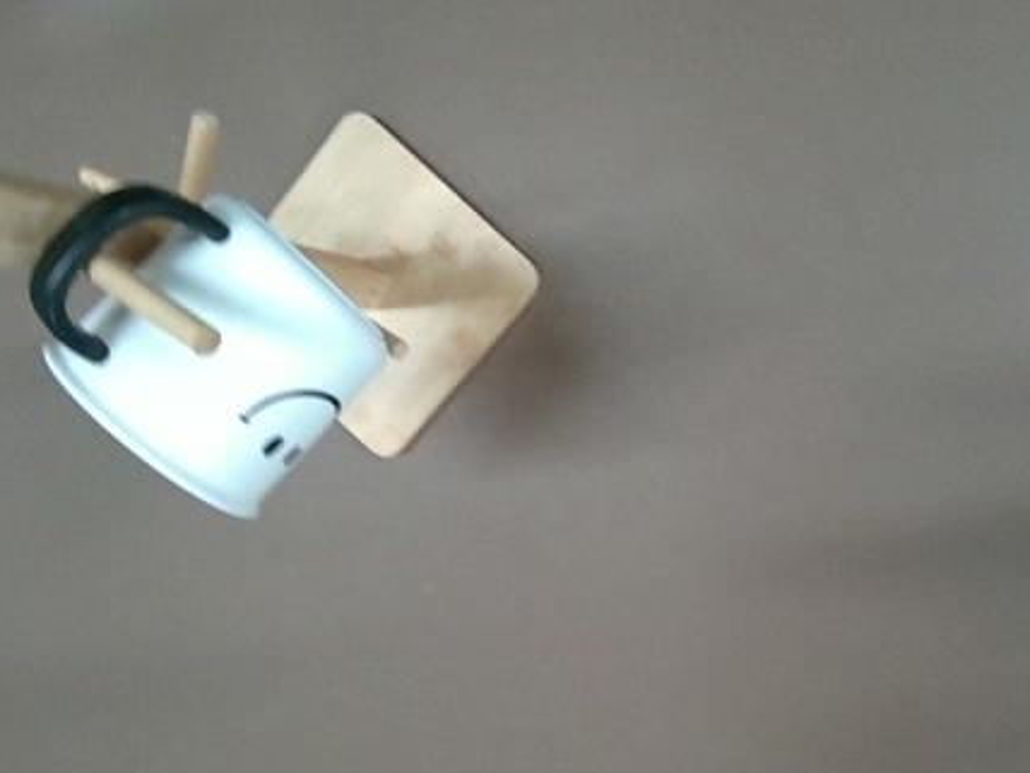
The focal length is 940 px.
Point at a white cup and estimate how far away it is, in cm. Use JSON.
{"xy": [222, 422], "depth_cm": 32.7}
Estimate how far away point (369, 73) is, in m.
0.586
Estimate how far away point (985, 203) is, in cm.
54.9
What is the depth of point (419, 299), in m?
0.594
